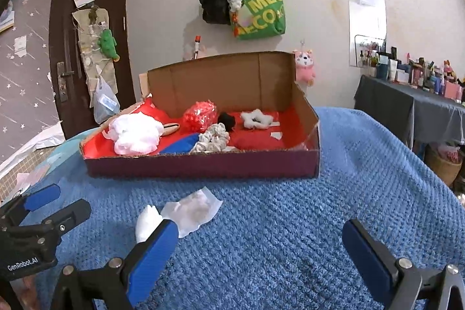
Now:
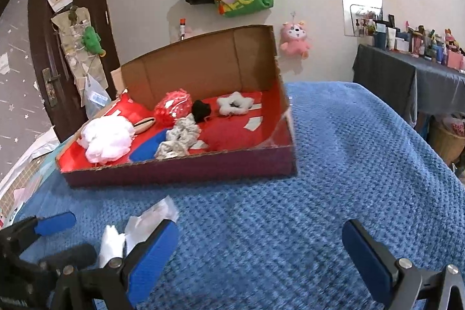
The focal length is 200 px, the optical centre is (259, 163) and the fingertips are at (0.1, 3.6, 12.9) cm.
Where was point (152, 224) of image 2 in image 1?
[192, 209]
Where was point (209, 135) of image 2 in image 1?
[240, 141]
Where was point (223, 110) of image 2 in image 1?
[247, 124]
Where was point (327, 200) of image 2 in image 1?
[343, 195]
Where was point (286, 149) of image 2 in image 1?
[314, 153]
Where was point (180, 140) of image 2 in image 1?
[213, 143]
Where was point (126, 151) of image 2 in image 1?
[154, 148]
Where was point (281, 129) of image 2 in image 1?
[312, 136]
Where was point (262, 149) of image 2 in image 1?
[296, 150]
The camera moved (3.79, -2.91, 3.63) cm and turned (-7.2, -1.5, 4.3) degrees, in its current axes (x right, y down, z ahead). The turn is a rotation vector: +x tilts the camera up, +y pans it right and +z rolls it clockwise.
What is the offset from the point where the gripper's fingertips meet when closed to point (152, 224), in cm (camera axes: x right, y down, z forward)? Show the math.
Match in image 1: (192, 209)
Lens distortion: too large to triangulate
Depth by eye: about 15.4 cm
Right of the camera: about -9.6 cm
Down from the camera: about 5.5 cm
From the fingertips = (right, down, depth) - fingertips = (-9.6, 5.5, 15.4) - (0.1, 3.6, 12.9) = (-9.7, 1.9, 2.5) cm
Would closing now pinch that exact spot? no
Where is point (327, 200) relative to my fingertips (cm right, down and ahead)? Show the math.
Match in image 1: (343, 195)
Lens distortion: small
Without the rotation = (343, 195) rotated by (7.2, 1.5, -4.3) degrees = (350, 163)
Shift in y = 163 - 200 = -37 px
Pixels from centre = 163 - 163 = 0 px
Depth = (focal length * move down - pixels from centre * move ahead) / shift = (200 * (-2.91) - 0 * 3.63) / (-37) = (-582 - 0) / (-37) = -582 / (-37) = 15.7 cm
Right of the camera: about 5.6 cm
Down from the camera: about 3.1 cm
From the fingertips = (right, down, depth) - fingertips = (5.6, 3.1, 15.7) - (0.1, 3.6, 12.9) = (5.5, -0.5, 2.8) cm
Would closing now pinch that exact spot? no
